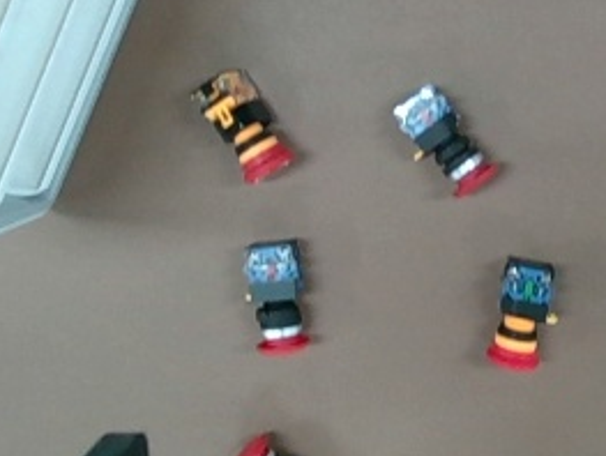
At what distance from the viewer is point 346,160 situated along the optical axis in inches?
25.37

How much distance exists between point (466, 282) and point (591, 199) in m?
0.109

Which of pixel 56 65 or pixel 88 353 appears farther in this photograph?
pixel 88 353

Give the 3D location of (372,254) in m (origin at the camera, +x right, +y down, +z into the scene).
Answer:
(0.052, 0.019, 0.655)

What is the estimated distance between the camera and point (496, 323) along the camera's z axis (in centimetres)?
65.0

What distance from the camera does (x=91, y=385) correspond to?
710mm

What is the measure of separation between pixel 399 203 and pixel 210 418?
0.215 metres

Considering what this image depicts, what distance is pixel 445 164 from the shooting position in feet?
2.005

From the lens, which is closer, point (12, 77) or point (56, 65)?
point (12, 77)

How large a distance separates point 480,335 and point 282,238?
0.161 meters

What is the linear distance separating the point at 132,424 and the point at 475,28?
0.387 meters

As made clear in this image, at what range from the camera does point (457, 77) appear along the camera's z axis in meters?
0.619

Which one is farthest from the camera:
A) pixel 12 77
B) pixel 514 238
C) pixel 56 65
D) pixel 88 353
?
pixel 88 353

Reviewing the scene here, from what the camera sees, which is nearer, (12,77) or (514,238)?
(12,77)

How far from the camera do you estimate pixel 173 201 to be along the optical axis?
26.44 inches

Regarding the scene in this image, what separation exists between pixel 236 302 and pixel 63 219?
0.138 meters

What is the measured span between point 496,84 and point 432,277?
14.8 cm

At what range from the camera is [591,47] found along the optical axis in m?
0.599

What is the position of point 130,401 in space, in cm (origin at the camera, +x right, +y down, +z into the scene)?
(-12.3, 12.7, 70.7)

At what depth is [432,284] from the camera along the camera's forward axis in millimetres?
652

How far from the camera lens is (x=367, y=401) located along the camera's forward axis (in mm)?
678

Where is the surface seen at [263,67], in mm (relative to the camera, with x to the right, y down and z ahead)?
(-26, -114, 642)

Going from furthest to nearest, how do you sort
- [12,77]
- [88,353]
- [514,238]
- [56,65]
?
[88,353], [514,238], [56,65], [12,77]
